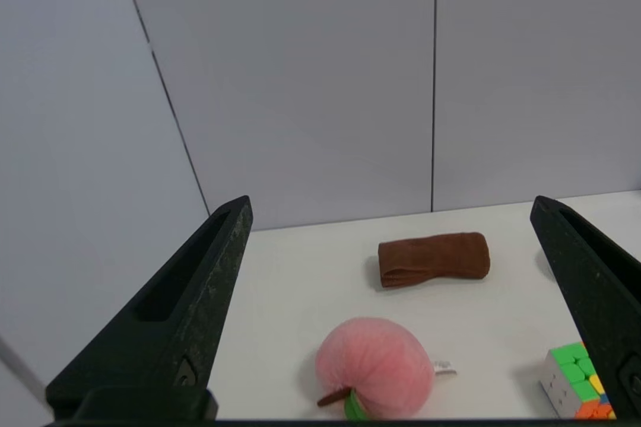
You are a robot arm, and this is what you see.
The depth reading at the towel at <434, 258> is 21 inches.
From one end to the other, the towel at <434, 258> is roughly 6 inches.
